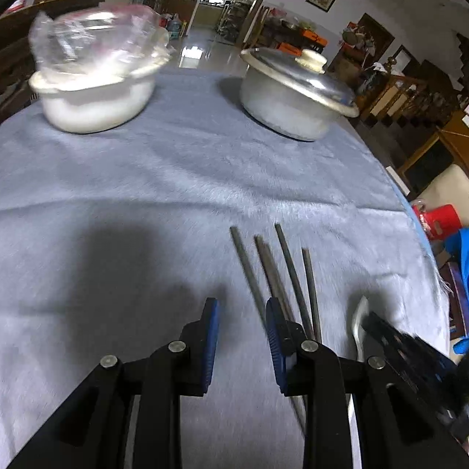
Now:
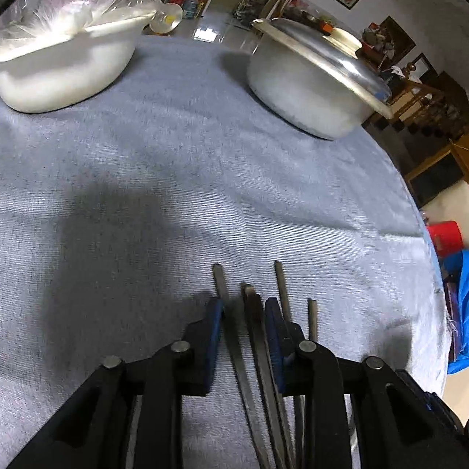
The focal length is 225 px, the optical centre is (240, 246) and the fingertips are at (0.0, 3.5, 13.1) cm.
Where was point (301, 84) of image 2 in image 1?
[282, 102]
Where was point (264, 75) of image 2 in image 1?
[253, 96]
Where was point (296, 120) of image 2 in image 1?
[282, 130]
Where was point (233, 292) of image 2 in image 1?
[248, 242]
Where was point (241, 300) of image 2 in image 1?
[253, 245]
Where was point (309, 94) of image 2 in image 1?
[289, 108]
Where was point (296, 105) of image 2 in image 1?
[280, 118]
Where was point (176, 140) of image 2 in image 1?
[198, 151]
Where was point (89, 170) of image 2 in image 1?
[142, 172]
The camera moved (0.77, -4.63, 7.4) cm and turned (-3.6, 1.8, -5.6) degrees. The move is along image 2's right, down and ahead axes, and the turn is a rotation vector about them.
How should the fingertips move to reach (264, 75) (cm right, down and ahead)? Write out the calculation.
Match in image 1: (253, 96)
Lens distortion: too large to triangulate
Estimated depth ≈ 20.9 cm
Right of the camera ≈ 2.8 cm
Down from the camera ≈ -20.5 cm
Offset = (right, down, depth) - fingertips = (2.8, -20.5, 20.9) - (0.0, 3.5, 13.1) = (2.8, -24.0, 7.8) cm
Between the fingers? no
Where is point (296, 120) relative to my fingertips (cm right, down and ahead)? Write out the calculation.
Match in image 1: (282, 130)
Lens distortion: too large to triangulate
Estimated depth ≈ 23.8 cm
Right of the camera ≈ 6.9 cm
Down from the camera ≈ -15.5 cm
Offset = (right, down, depth) - fingertips = (6.9, -15.5, 23.8) - (0.0, 3.5, 13.1) = (6.9, -19.0, 10.7) cm
Between the fingers? no
